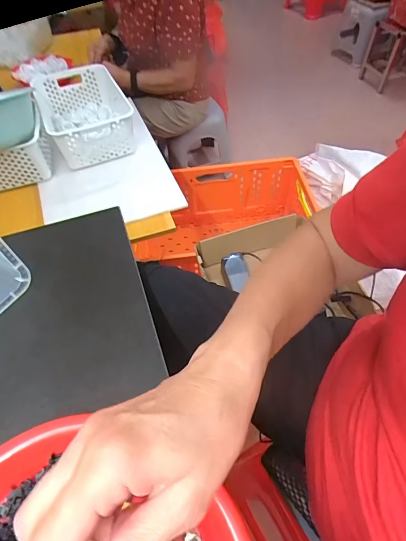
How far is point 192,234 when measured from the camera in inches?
55.28

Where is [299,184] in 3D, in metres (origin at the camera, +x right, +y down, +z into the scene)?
(0.350, -0.311, 1.204)

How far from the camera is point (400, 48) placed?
2228 mm

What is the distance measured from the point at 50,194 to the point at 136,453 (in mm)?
785

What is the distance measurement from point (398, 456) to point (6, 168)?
0.876 m

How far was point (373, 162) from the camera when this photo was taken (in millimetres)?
1409

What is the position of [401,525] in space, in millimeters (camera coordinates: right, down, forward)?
(139, 178, 233)

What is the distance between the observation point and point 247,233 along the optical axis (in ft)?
2.716

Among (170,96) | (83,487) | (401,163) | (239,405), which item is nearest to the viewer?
(83,487)

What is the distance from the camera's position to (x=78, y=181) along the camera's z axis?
0.840 metres

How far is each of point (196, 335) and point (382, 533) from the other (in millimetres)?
226

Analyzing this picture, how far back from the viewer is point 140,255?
134.6 cm

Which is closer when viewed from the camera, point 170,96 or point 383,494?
point 383,494

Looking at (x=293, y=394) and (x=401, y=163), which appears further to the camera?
(x=293, y=394)

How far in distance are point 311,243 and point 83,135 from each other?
27.78 inches

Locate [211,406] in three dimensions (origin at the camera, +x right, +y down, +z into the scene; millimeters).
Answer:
(5, 70, 172)

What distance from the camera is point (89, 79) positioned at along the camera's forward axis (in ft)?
3.103

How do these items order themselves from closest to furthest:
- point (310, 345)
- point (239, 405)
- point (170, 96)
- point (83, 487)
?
point (83, 487), point (239, 405), point (310, 345), point (170, 96)

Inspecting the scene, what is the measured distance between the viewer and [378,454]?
25.7 cm

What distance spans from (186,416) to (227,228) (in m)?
1.323

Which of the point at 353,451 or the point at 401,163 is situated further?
the point at 353,451

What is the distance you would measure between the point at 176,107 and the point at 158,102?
0.090m

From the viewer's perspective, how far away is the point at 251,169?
124.3cm
